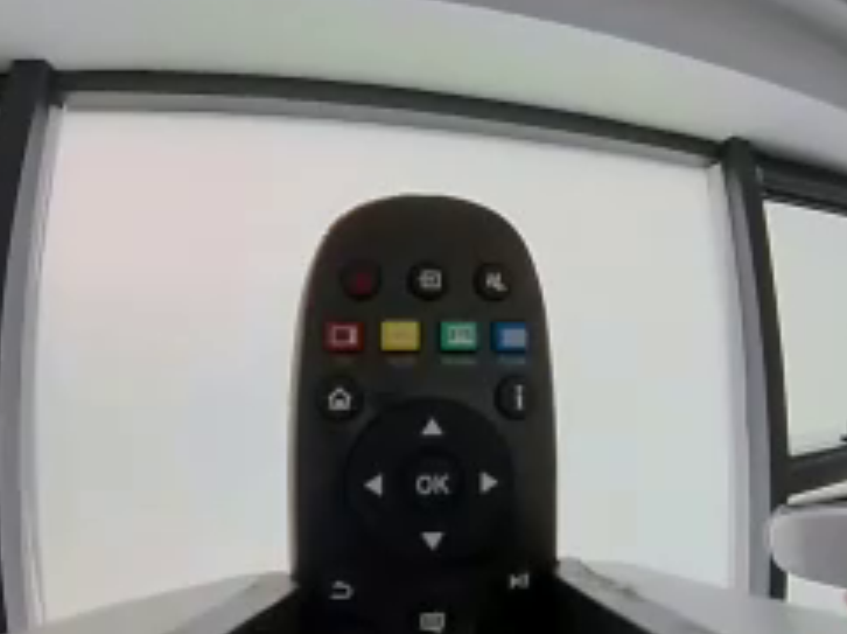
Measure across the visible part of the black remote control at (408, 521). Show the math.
Physical size ≈ 4.6 cm
Endpoints: (295, 521), (554, 521)
Size in pixels = 554 − 295 = 259 px
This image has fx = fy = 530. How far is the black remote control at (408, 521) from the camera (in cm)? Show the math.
Depth = focal length × physical size ÷ size in pixels = 530 × 4.6 ÷ 259 = 9.4 cm
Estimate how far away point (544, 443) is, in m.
0.092
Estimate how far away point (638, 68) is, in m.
0.934
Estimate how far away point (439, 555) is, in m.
0.086
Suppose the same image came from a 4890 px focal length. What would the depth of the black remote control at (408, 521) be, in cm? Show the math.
Depth = focal length × physical size ÷ size in pixels = 4890 × 4.6 ÷ 259 = 86.8 cm
